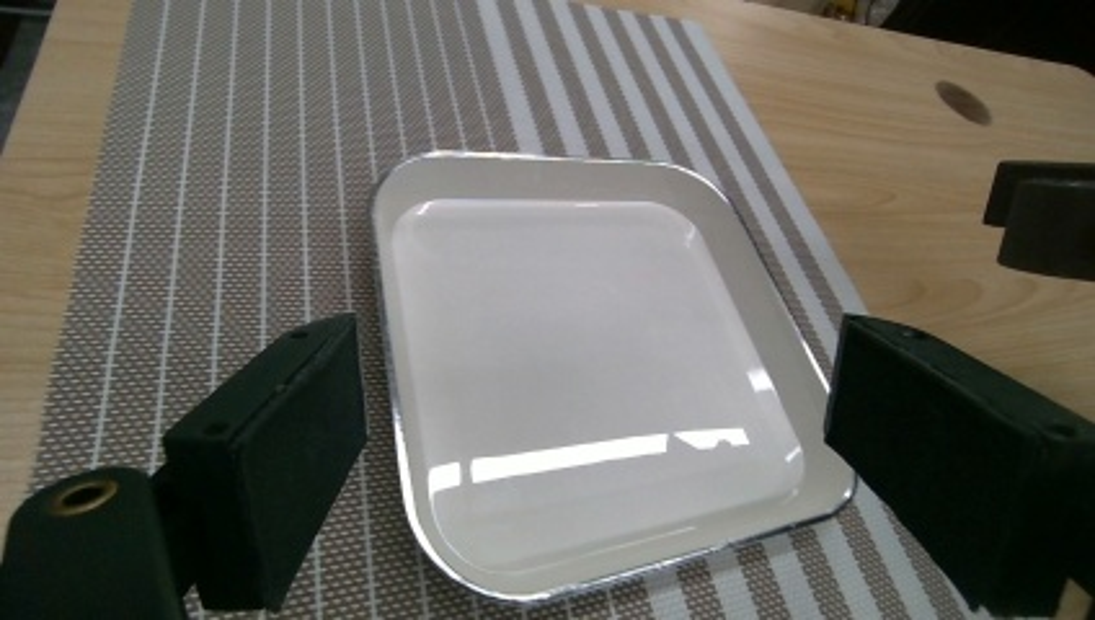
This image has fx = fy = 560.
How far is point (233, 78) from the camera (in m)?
0.217
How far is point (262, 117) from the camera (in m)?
0.211
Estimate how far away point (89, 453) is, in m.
0.139
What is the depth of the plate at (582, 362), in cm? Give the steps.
Physical size ≈ 15.0 cm
Edges: (527, 155), (651, 566)
Apparent size = sqrt((651 - 527)^2 + (566 - 155)^2) = 429 px
Distance = focal length * physical size / apparent size = 560 * 15.0 / 429 = 19.6 cm
